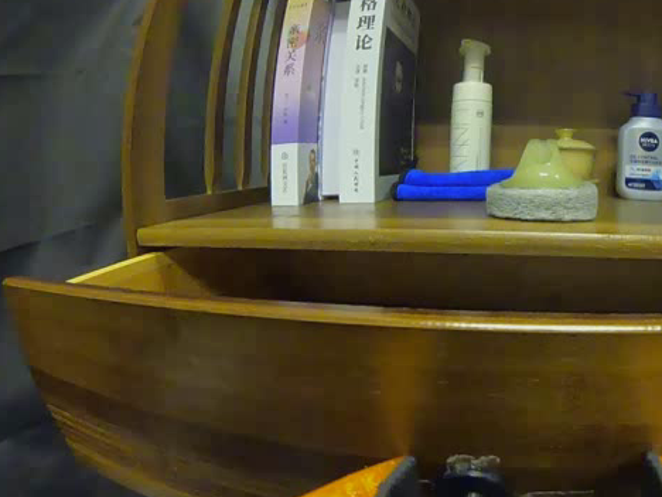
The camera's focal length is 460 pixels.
**Question:** how much behind the drawer @ <514, 377> is the white pump bottle @ <471, 108>
(in inches) Number only.
**Answer:** 13.0

**Question:** What's the distance to the folded blue cloth @ <450, 180> from the camera position? (in inches) Number only.
**Answer:** 16.0

**Question:** Estimate the camera's range to the spot at <313, 91>. (in inches) Number only.
**Answer:** 16.8

**Question:** What is the direct line distance between the folded blue cloth @ <450, 180> and the white pump bottle @ <471, 108>? (in inches) Number only.
**Answer:** 4.2

**Question:** Camera-to-spot at <623, 37> range? (in inches) Number only.
**Answer:** 17.4

